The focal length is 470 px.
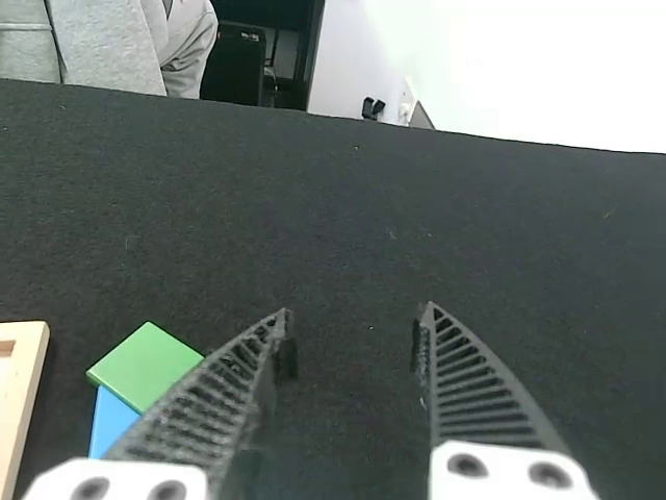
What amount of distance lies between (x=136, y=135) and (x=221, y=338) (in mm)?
173

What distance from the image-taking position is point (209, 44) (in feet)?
2.56

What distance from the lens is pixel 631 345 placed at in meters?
0.25

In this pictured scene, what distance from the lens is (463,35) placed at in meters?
0.74

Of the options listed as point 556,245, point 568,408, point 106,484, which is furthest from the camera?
point 556,245

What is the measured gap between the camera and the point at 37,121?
1.035ft

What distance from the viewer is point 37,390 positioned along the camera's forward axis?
191 millimetres

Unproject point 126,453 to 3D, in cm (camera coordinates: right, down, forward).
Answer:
(-3.7, 3.8, 8.8)

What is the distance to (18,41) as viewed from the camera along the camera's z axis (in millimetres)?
444

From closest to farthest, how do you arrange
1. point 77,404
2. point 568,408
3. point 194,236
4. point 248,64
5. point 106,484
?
point 106,484, point 77,404, point 568,408, point 194,236, point 248,64

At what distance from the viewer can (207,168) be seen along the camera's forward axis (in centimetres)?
30.6

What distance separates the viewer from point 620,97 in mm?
535

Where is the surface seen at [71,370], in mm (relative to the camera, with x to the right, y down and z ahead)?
(-107, 52, 198)

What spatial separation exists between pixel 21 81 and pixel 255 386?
0.36 metres

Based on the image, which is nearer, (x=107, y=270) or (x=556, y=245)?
(x=107, y=270)

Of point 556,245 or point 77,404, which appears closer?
point 77,404

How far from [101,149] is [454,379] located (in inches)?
11.00

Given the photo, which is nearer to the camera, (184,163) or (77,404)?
(77,404)

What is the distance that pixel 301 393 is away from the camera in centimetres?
20.7

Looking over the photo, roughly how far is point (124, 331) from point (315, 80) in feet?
3.29

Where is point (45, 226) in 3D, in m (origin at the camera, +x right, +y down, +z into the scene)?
(-0.150, -0.010, 0.251)

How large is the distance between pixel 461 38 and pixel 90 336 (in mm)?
726

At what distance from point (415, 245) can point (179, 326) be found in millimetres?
143
